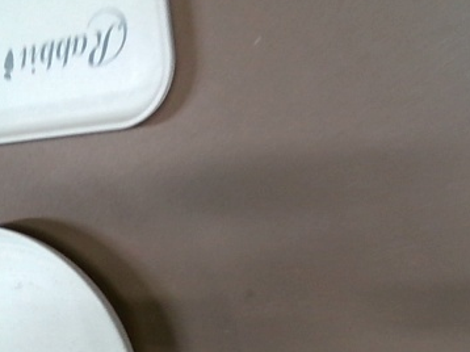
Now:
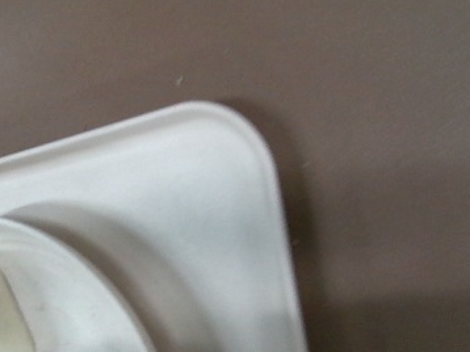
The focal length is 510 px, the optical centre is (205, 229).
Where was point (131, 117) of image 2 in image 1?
out of view
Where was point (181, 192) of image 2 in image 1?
out of view
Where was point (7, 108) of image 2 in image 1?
out of view
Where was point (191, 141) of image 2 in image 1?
out of view
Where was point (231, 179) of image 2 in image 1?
out of view
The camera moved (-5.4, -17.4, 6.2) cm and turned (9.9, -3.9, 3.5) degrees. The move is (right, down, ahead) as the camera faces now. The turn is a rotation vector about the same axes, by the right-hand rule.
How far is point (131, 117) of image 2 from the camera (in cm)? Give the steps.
In image 1: out of view, so can't triangulate
Depth: about 23.4 cm
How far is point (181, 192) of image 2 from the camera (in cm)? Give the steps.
In image 1: out of view, so can't triangulate
Depth: about 22.3 cm
